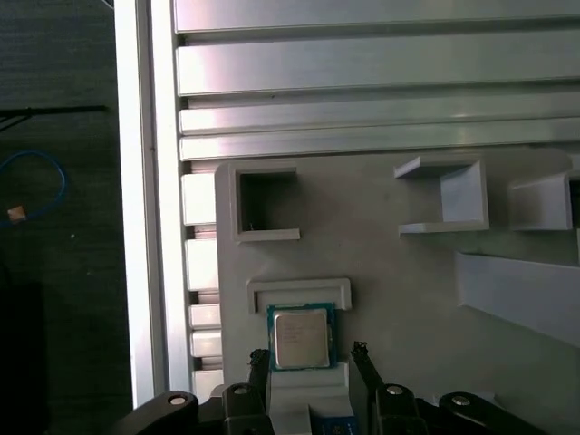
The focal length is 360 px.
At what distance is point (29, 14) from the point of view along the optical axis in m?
1.091

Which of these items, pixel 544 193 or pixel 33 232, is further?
pixel 33 232

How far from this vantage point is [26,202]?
42.39 inches

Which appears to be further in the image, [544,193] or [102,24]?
[102,24]

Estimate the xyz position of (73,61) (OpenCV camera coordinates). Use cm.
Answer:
(-65.8, -49.4, 108.7)

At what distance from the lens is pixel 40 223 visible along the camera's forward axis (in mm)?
1074

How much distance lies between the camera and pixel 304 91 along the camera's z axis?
8.79 inches

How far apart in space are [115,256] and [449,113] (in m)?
1.060

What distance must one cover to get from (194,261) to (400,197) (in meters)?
0.131

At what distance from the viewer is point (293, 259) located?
21.4 centimetres

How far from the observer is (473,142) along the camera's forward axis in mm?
223

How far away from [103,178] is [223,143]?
1003mm

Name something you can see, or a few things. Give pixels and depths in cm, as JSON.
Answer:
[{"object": "cpu", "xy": [300, 337], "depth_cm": 19.8}]

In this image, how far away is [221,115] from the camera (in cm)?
22.3

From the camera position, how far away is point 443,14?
0.225 m

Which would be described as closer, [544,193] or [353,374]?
[353,374]

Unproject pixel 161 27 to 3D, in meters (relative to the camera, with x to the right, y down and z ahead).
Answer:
(-0.079, -0.122, 0.222)

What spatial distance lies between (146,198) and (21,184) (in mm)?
1129
